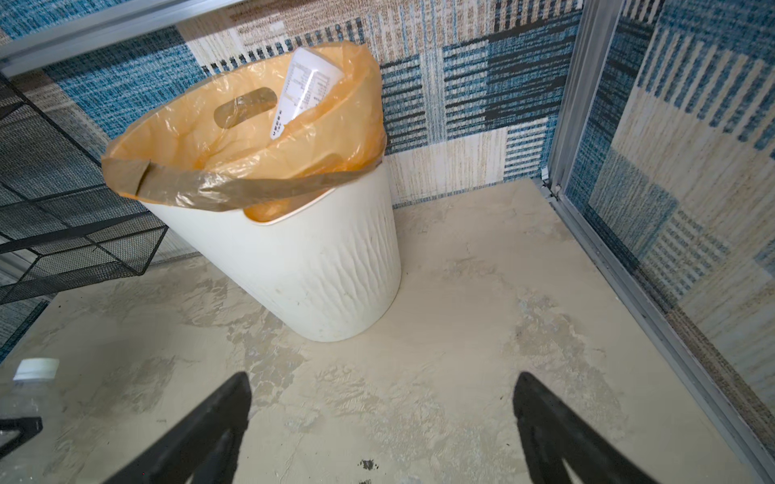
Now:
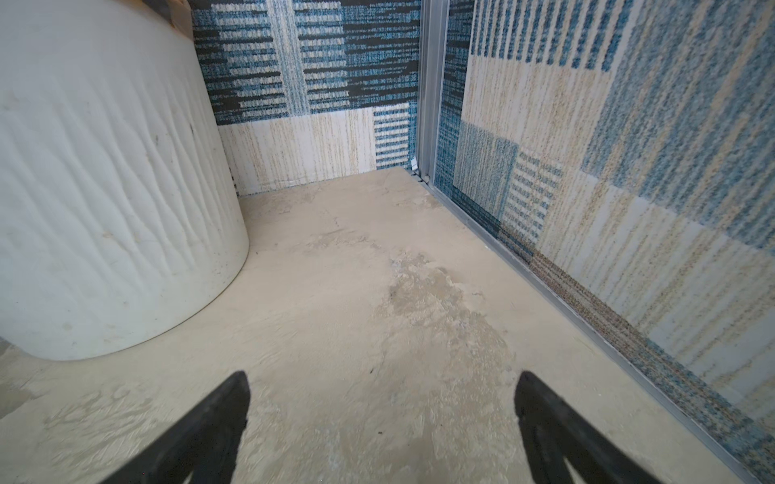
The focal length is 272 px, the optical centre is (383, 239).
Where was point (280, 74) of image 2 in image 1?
[424, 113]
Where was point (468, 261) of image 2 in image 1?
[594, 312]
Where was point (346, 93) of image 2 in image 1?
[483, 118]
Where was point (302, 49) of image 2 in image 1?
[446, 88]
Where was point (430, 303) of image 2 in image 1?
[552, 350]
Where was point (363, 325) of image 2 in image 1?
[494, 357]
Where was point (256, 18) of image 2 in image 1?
[410, 72]
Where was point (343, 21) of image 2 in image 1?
[488, 56]
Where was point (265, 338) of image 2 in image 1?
[423, 352]
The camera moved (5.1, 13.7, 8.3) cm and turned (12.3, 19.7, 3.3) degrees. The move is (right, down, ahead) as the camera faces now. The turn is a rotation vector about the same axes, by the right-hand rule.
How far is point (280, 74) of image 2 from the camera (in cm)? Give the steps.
Same point in image 1: (424, 113)
Lens distortion: small, but non-square pixels can throw off triangulation
Depth ≈ 41.2 cm
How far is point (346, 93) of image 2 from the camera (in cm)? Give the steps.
Same point in image 1: (483, 118)
Lens distortion: small, but non-square pixels can throw off triangulation
Depth ≈ 45.8 cm
